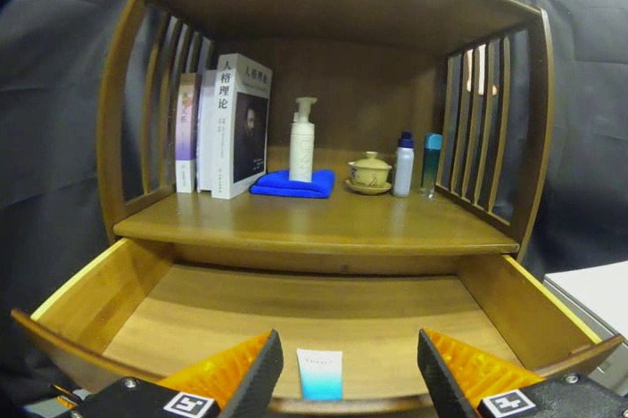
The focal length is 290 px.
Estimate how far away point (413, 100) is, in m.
0.61
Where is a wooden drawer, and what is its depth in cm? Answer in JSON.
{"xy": [151, 310], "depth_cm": 30.0}
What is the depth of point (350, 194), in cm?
53.7
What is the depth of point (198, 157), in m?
0.45
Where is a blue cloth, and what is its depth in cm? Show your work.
Pixel: (274, 185)
Edge pixels: (254, 184), (334, 184)
Size in pixels = 334 - 254 = 80 px
Physical size ~ 14.1 cm
Depth = focal length * physical size / size in pixels = 290 * 14.1 / 80 = 51.1 cm
